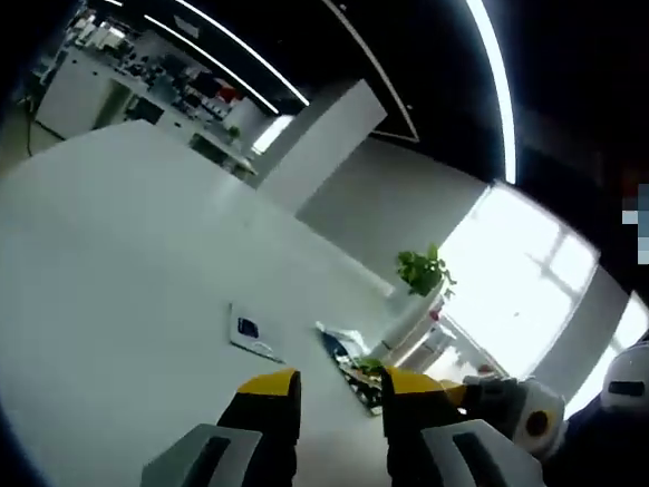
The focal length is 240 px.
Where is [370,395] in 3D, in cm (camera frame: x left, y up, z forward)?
(-5.7, -19.2, 25.2)

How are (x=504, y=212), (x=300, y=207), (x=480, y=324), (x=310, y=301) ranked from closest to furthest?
1. (x=310, y=301)
2. (x=480, y=324)
3. (x=504, y=212)
4. (x=300, y=207)

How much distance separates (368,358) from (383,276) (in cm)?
238.9

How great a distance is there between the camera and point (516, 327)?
163.7 cm

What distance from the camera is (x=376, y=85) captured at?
2.519 m

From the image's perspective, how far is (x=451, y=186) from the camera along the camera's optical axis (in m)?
2.580

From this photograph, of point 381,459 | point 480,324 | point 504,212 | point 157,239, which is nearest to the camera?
point 381,459

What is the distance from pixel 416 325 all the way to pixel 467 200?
264.0 centimetres

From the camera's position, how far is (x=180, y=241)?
26.0 cm

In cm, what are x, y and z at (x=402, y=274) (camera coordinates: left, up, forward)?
(-40.2, -15.9, 117.5)

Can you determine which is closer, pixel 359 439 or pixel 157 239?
pixel 359 439

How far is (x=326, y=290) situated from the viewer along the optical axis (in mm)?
535

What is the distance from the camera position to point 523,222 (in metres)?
1.935

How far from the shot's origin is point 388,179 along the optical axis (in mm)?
3140

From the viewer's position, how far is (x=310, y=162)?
9.251ft

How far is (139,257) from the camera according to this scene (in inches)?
7.01

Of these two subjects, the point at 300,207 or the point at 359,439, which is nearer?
the point at 359,439

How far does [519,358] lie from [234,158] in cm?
357.0

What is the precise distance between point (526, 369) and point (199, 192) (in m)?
2.726

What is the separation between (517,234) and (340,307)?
8.312 ft

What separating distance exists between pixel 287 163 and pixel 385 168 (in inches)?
56.77

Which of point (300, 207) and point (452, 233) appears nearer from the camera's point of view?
point (452, 233)

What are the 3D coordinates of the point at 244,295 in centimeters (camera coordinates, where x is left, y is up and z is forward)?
(9.9, -6.3, 27.4)
